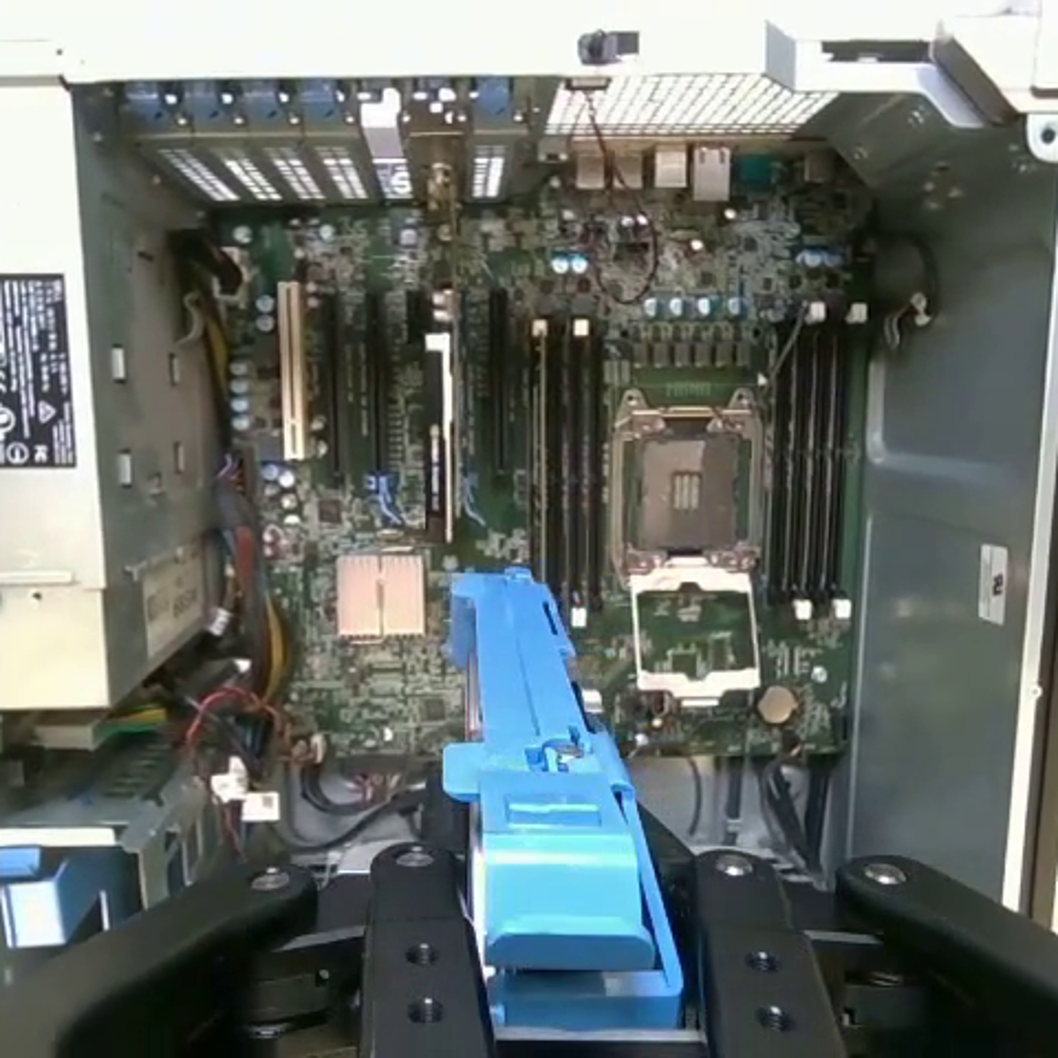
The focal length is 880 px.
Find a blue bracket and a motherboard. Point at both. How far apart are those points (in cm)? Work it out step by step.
Blue bracket: pixel (565, 876), depth: about 10.9 cm
Motherboard: pixel (600, 391), depth: about 44.3 cm
Difference across the image: about 13.1 cm
Depth difference = 44.3 - 10.9 = 33.4 cm
Total distance = sqrt(difference across the image^2 + depth difference^2) = sqrt(13.1^2 + 33.4^2) = 35.9 cm
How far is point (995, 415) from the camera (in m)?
0.348
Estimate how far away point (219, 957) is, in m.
0.099
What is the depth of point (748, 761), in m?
0.493
